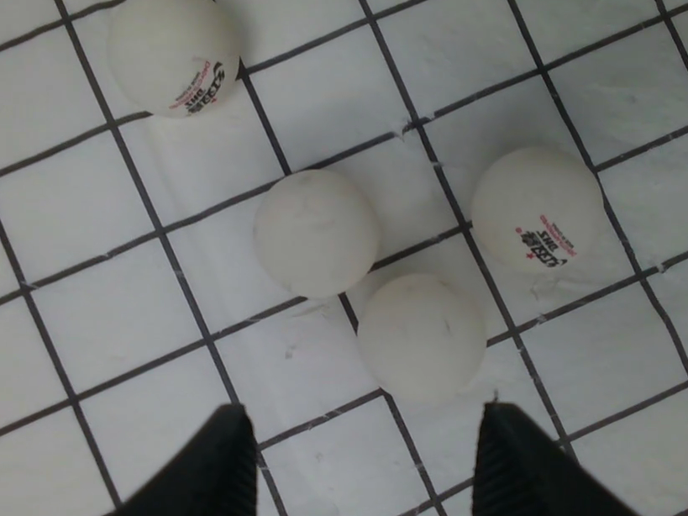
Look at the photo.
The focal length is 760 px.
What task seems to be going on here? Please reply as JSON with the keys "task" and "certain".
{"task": "possibly picking up white balls from a surface", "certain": false}
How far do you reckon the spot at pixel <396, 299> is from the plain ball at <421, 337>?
My estimate is 1.4 centimeters.
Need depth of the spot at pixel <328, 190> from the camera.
22.6 centimeters.
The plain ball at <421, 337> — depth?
22.0 centimeters.
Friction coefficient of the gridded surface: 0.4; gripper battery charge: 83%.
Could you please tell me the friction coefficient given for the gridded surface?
0.4
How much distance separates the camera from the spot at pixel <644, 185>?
Around 26.3 centimeters.
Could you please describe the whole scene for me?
Four white balls rest on a white surface marked with a grid of black lines. Two of the balls show printed red and black markings, while the other two look plain. Two dark, blurry gripper fingers are visible at the bottom edge.
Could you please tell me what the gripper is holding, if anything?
Nothing, it appears empty.
